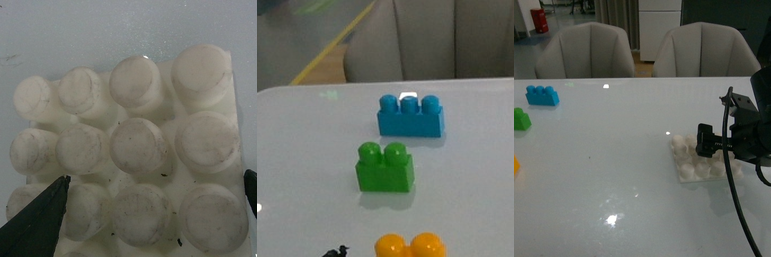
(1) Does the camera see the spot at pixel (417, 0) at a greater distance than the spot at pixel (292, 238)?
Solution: yes
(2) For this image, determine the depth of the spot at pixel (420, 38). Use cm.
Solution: 101.8 centimetres
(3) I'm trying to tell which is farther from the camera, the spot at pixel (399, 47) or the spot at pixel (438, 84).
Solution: the spot at pixel (399, 47)
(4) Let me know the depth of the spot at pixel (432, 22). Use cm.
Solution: 100.1 centimetres
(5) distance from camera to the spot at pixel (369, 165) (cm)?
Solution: 55.3 centimetres
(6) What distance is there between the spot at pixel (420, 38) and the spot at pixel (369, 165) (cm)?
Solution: 53.5 centimetres
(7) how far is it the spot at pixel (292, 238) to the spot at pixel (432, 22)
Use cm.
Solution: 63.0 centimetres
